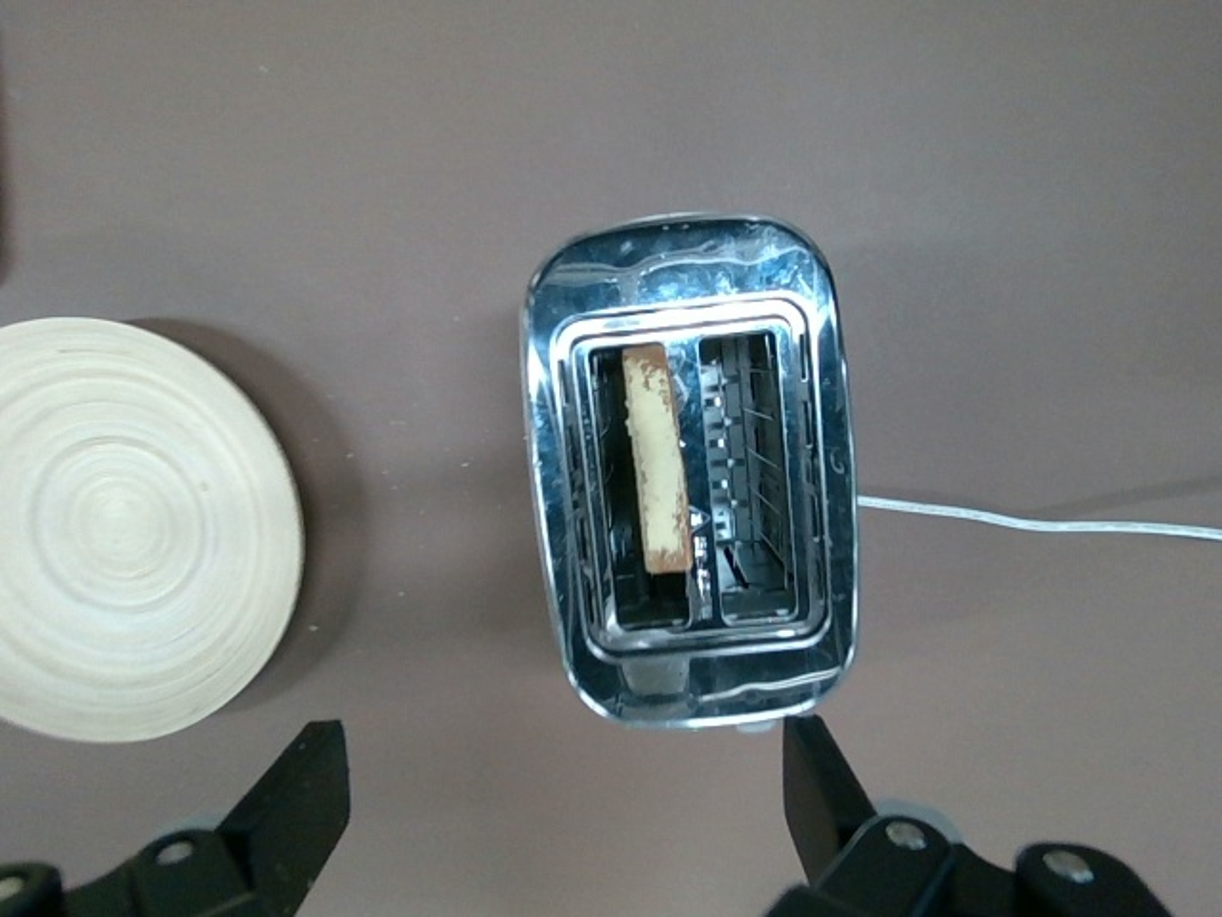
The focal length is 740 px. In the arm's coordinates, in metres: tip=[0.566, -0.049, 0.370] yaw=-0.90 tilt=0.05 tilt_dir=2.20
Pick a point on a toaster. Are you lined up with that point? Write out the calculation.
Toaster: at (692, 480)
Where the gripper would land: (610, 534)
Error right in the image ≈ 0.040 m
Error up in the image ≈ 0.028 m
Image right, in the arm's axes = (cos(yaw), sin(yaw)) = (cos(-0.90), sin(-0.90)) = (0.622, -0.783)
Image up, in the arm's axes = (-sin(yaw), cos(yaw)) = (0.783, 0.622)
Move = error right × image right + error up × image up = 0.040 × (0.622, -0.783) + 0.028 × (0.783, 0.622) = (0.047, -0.014) m
Goal = tip + move = (0.566, -0.049) + (0.047, -0.014) = (0.613, -0.063) m
Distance to move = √(0.047² + (-0.014)²) = 0.049 m
Lined up (within 0.02 m)? 0.049 ≥ 0.02, so no
